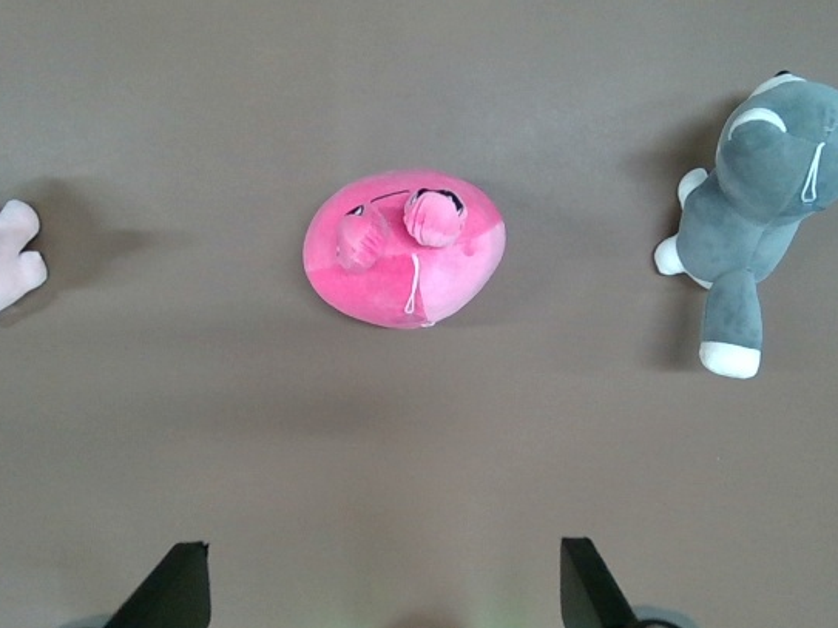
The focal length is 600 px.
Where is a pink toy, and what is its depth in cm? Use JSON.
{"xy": [402, 246], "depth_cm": 49.1}
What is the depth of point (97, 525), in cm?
71.9
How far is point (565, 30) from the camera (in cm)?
59.7
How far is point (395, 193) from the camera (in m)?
0.505
